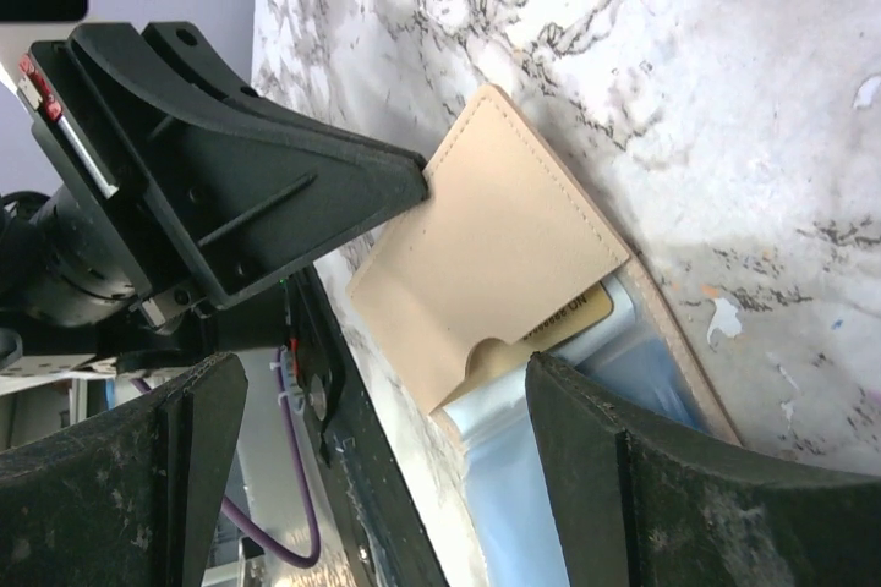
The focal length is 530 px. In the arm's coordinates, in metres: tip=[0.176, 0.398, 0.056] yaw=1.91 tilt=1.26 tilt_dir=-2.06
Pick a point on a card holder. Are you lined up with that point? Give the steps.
Card holder: at (483, 263)
Going straight down, the gripper lands at: (466, 354)
Error right in the picture: about 0.010 m
Error up in the picture: about 0.027 m
Picture right, in the arm's axes = (cos(yaw), sin(yaw)) = (cos(1.91), sin(1.91)) = (-0.333, 0.943)
Picture up, in the arm's axes = (-sin(yaw), cos(yaw)) = (-0.943, -0.333)
Move = error right * picture right + error up * picture up = 0.010 * (-0.333, 0.943) + 0.027 * (-0.943, -0.333) = (-0.029, 0.000) m
Goal = tip + move = (0.176, 0.398) + (-0.029, 0.000) = (0.147, 0.398) m
Length of the move = sqrt((-0.029)^2 + 0.000^2) = 0.029 m
Lined up (within 0.02 m)? 0.029 >= 0.02, so no
